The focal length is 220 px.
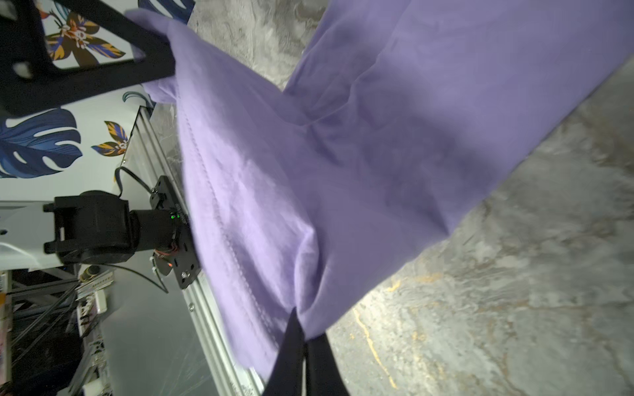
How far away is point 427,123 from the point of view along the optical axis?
17.7 centimetres

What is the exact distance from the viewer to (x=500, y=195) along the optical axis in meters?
0.158

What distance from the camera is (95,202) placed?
30.9cm

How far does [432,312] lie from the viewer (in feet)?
0.586

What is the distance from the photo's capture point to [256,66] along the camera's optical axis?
0.992 ft

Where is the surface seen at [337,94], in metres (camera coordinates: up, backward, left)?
(0.092, -0.219, -0.031)

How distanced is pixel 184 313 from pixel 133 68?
36.8 centimetres

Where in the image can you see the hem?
(221,228)

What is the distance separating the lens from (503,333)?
155 millimetres

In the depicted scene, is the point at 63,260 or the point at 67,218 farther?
the point at 67,218

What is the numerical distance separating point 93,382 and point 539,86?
0.973m

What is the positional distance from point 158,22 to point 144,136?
45.3 centimetres

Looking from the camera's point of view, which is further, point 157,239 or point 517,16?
point 157,239

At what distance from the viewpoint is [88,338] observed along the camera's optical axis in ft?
1.977

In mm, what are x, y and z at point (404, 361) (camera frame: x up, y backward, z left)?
(-133, -188, -83)

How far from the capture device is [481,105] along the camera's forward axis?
0.160 metres

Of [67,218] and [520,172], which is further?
[67,218]

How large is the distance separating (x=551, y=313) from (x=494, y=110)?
0.130 m
